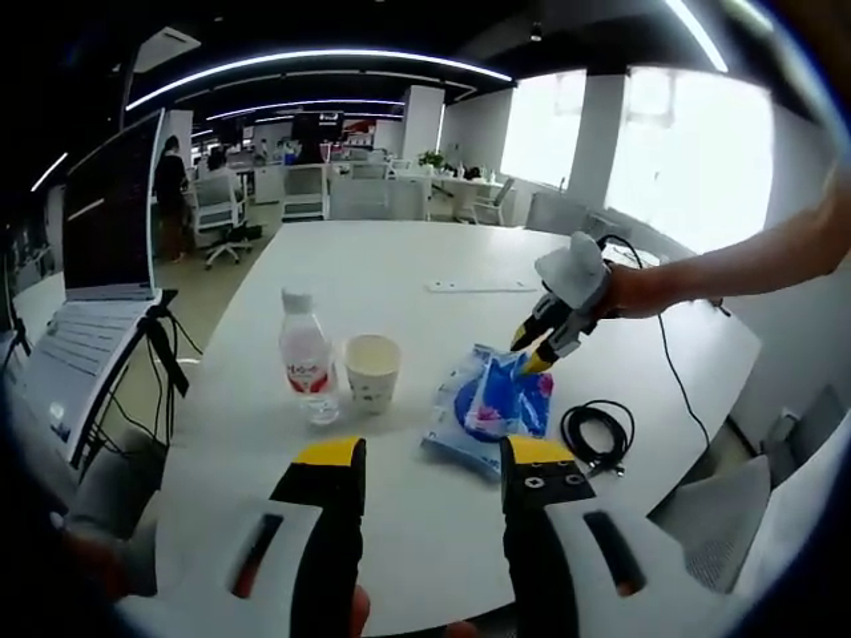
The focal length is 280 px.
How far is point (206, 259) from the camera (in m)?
2.344
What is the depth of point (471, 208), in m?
3.318
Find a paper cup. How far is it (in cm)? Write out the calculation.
Pixel: (374, 358)
Endpoints: (372, 335), (372, 412)
Apparent size = 412 - 335 = 77 px
Actual size ≈ 9.6 cm
Depth = focal length * actual size / apparent size = 280 * 9.6 / 77 = 34.9 cm
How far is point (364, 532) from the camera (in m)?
0.211
